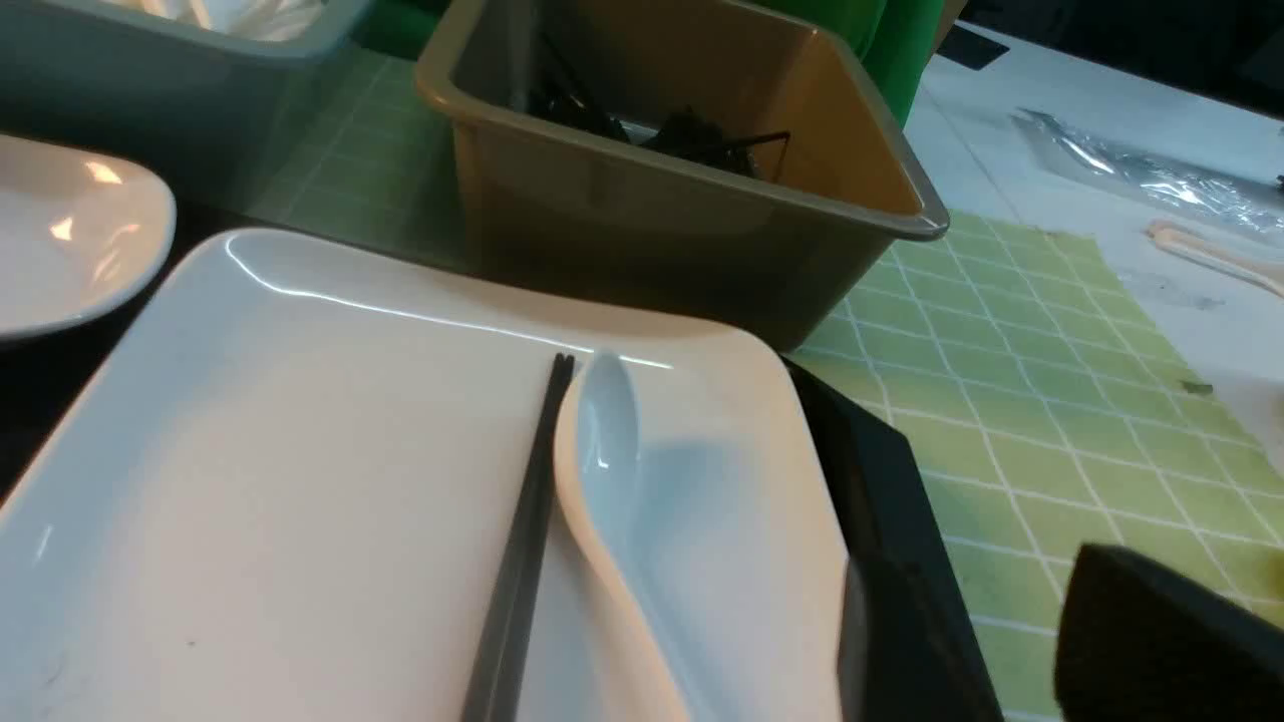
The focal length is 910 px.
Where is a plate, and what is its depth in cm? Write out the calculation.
Location: (301, 480)
Opposite edges: (23, 475), (823, 475)
Apparent span = 823 - 23 = 800 px
Actual span ≈ 25.1 cm
Distance from the camera = focal length · actual span / apparent span = 910 · 25.1 / 800 = 28.6 cm
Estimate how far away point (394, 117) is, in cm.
53.3
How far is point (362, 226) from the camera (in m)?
0.432
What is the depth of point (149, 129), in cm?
36.4
